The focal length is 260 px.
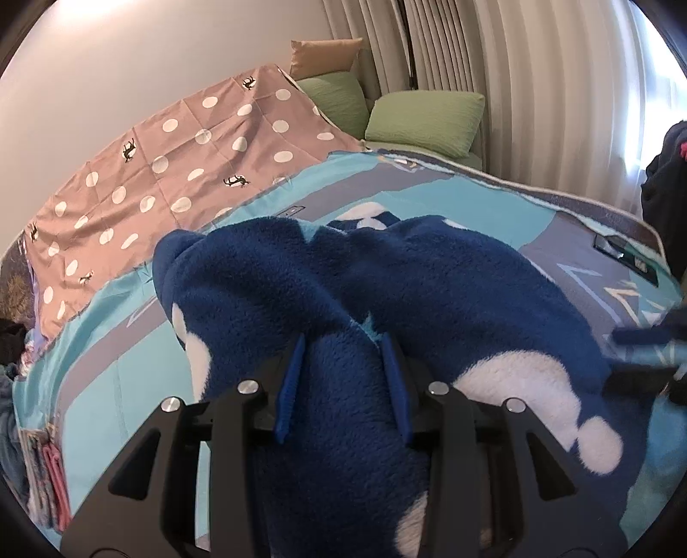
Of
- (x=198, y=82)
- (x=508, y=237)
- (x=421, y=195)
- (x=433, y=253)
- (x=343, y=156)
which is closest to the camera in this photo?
(x=433, y=253)

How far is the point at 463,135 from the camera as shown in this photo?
779 millimetres

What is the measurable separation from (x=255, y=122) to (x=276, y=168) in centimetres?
29.3

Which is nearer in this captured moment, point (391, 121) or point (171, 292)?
point (171, 292)

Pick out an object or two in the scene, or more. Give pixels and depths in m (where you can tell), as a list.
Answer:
- turquoise blanket (107, 365)
- dark blue fleece garment (326, 300): 0.124 m

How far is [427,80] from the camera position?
940 millimetres

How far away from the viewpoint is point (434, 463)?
5.0 centimetres

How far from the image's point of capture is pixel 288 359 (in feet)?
0.31

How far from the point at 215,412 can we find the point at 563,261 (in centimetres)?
32.6

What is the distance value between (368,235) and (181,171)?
3.084ft

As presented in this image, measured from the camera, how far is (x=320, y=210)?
40.5 cm

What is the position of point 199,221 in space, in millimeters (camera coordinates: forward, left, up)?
(639, 396, 139)

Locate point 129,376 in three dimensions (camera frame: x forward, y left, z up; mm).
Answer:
(214, 251, -122)

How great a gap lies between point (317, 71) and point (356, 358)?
55.42 inches

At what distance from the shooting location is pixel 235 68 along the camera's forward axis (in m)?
0.89

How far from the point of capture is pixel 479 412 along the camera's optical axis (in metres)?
0.07

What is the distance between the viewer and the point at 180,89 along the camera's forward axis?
794mm

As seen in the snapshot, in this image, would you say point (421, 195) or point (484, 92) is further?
point (484, 92)
